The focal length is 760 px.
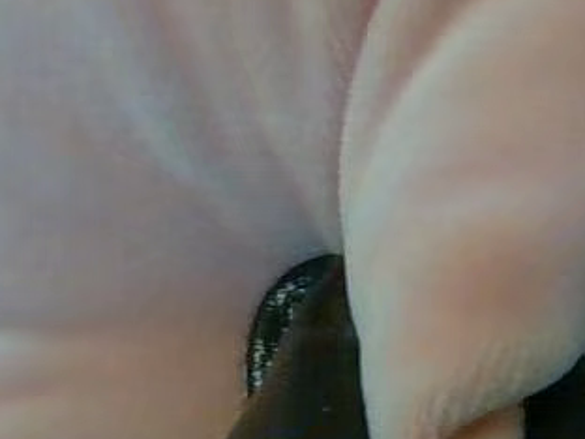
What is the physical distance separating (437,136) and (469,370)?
0.02 m

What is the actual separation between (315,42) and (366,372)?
0.107 ft

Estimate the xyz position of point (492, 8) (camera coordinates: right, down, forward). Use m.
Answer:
(0.016, -0.017, 0.062)

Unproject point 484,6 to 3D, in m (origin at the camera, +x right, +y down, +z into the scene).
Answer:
(0.016, -0.017, 0.062)

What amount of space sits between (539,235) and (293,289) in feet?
0.14

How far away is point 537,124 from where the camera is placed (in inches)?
2.34

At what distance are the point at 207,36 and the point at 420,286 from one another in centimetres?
3.6

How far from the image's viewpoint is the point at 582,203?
5.9 cm

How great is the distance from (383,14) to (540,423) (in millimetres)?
37

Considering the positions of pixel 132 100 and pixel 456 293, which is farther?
pixel 132 100

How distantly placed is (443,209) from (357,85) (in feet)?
0.05

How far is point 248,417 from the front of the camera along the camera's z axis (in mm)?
65

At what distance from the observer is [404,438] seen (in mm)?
58

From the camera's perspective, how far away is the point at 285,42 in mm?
76

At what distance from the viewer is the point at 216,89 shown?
0.08m

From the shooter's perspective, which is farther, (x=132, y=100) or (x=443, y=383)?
(x=132, y=100)

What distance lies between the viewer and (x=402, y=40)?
0.07 m

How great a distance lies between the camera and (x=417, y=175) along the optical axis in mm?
62

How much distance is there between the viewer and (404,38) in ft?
0.21

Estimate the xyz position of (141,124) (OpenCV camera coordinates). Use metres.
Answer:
(-0.017, -0.011, 0.088)
